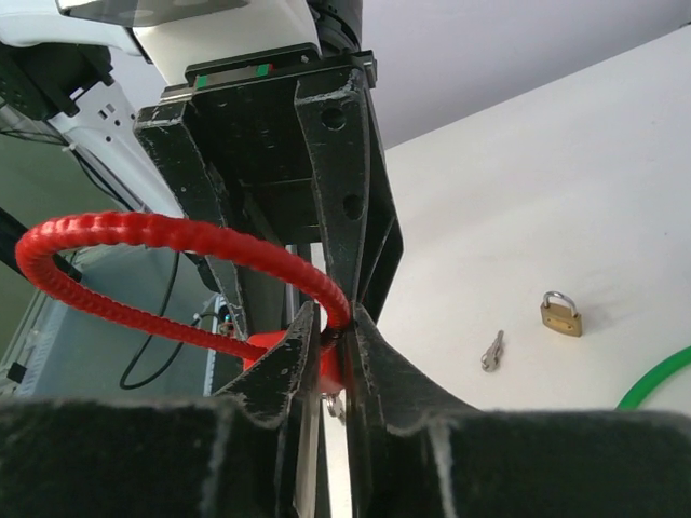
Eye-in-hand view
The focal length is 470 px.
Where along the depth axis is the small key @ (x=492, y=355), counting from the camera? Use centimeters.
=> 46.7 centimeters
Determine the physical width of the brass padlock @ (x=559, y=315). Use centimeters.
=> 3.5 centimeters
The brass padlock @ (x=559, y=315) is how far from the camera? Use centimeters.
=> 44.4 centimeters
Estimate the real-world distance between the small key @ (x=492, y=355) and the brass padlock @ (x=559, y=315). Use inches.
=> 2.9 inches
